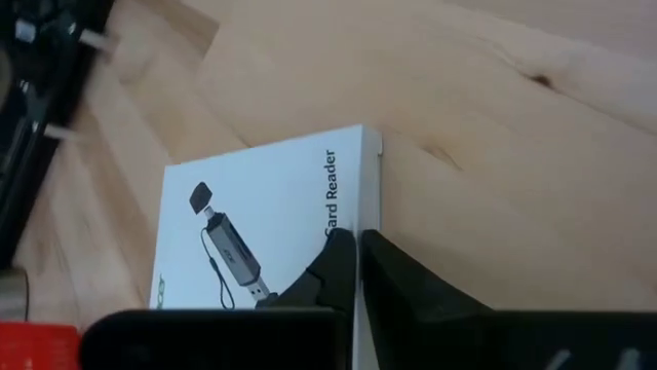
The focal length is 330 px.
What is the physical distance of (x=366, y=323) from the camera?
0.10 m

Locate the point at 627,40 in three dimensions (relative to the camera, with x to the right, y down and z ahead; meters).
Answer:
(0.075, -0.037, 0.084)

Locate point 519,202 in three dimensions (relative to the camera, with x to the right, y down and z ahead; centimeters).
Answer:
(5.4, 0.4, 9.4)

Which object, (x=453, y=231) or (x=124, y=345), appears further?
(x=453, y=231)

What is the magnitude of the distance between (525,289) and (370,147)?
6.3 centimetres

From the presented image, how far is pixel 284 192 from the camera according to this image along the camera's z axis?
0.13 metres

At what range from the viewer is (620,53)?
0.277 feet

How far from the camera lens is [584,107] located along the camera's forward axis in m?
0.09

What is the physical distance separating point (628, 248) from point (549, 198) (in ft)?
0.07

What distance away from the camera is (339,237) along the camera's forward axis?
0.10 metres

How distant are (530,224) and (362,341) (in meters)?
0.06

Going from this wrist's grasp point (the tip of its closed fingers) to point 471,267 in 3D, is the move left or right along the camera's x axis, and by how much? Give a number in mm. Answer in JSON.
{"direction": "right", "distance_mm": 32}

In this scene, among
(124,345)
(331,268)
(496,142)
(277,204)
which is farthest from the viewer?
(277,204)

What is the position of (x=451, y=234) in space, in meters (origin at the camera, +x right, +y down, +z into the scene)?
(0.037, 0.014, 0.103)

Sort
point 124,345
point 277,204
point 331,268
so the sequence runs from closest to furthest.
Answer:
point 124,345 → point 331,268 → point 277,204

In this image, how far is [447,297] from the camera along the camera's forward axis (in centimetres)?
6.4

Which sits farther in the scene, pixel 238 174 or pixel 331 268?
pixel 238 174

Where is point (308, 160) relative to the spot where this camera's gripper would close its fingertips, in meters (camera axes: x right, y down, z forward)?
(-0.018, -0.029, 0.015)

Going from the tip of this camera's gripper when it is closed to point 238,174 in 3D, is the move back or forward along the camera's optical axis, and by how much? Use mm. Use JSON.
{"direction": "forward", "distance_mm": 33}

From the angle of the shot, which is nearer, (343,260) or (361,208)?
(343,260)

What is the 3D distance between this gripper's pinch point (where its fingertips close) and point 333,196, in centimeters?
1.9

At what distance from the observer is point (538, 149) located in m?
0.09

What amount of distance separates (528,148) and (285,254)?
85 mm

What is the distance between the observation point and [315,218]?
0.383ft

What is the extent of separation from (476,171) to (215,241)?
0.358 feet

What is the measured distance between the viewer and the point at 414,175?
0.11 meters

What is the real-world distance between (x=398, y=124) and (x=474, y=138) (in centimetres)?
2.6
